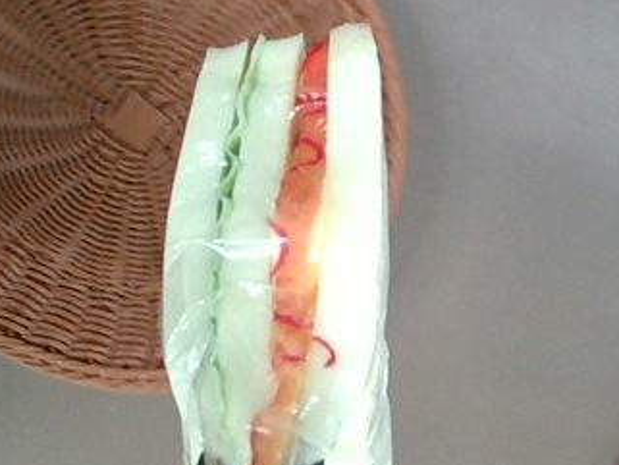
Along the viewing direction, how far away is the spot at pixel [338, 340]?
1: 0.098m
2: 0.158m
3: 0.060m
2: 0.158m
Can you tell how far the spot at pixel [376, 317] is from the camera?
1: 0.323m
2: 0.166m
2: 0.166m
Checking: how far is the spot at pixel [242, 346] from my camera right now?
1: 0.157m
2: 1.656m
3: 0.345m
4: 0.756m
1: 0.157m
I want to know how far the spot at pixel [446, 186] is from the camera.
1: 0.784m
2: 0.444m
2: 0.444m
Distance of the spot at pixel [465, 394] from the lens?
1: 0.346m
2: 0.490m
2: 0.490m
